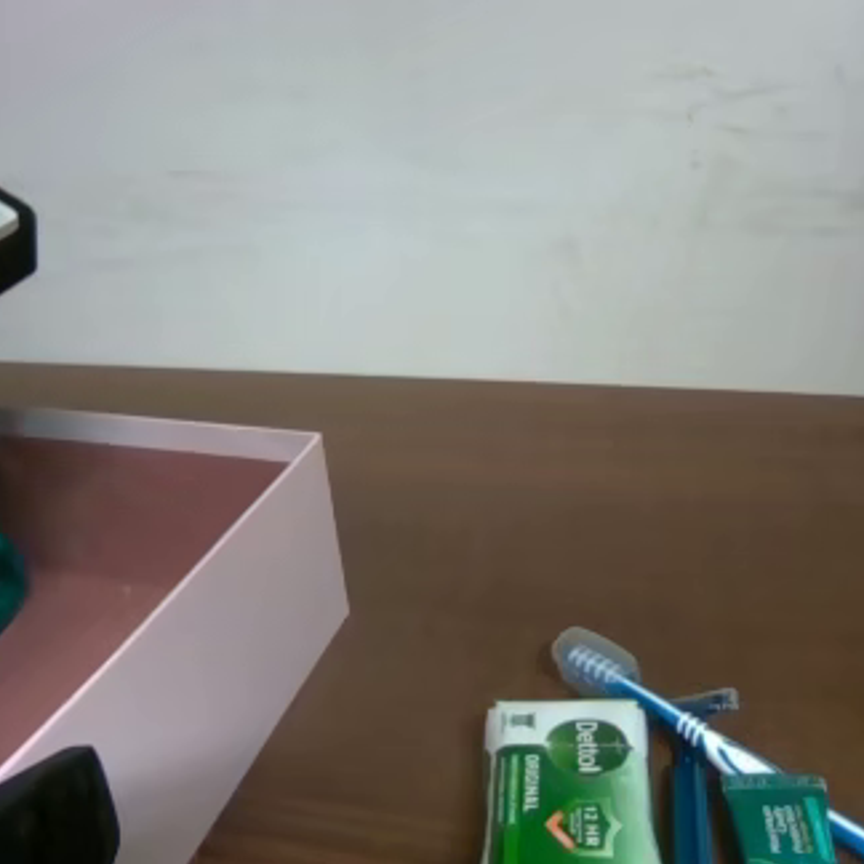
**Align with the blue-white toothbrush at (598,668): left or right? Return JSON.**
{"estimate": "right"}

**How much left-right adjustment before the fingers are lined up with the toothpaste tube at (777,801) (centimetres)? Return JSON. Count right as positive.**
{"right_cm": 8.0}

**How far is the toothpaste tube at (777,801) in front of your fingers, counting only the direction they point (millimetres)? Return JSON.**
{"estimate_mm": 140}

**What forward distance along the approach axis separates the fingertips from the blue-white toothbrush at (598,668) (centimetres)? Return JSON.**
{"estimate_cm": 20.1}

